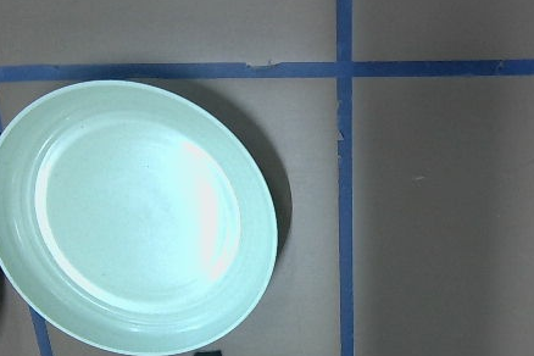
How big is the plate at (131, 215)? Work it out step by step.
Real size ≈ 19.5 cm
Edge pixels: (22, 111), (236, 325)
Size in the image = √((236 − 22)² + (325 − 111)²) = 303 px
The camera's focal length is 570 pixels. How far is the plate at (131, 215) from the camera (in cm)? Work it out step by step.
Distance from the camera = focal length × real size / size in the image = 570 × 19.5 / 303 = 36.7 cm
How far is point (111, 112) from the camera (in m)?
0.368
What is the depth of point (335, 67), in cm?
36.5
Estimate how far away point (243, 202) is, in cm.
38.7
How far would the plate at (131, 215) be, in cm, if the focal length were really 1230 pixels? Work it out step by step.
Distance from the camera = focal length × real size / size in the image = 1230 × 19.5 / 303 = 79.2 cm
